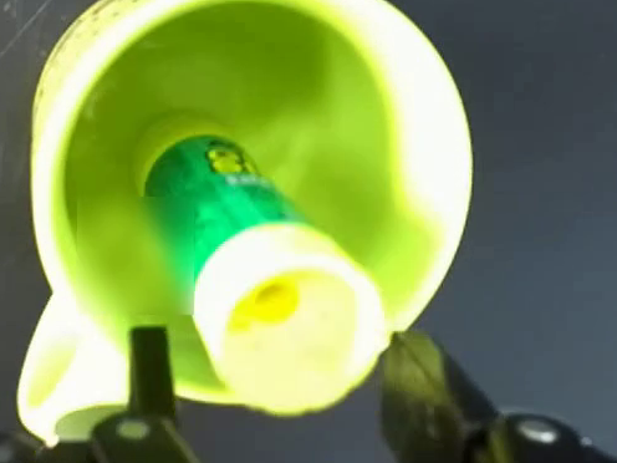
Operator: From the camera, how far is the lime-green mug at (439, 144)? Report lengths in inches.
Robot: 7.4 inches or so.
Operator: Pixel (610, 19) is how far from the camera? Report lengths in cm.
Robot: Around 29.8 centimetres.
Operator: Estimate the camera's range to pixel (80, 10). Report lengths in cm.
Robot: I'd estimate 24.8 centimetres.
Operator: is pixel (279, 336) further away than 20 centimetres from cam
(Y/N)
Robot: N
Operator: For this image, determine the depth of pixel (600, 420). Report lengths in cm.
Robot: 34.0 centimetres, roughly.
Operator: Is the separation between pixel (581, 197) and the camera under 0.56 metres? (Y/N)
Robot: Y
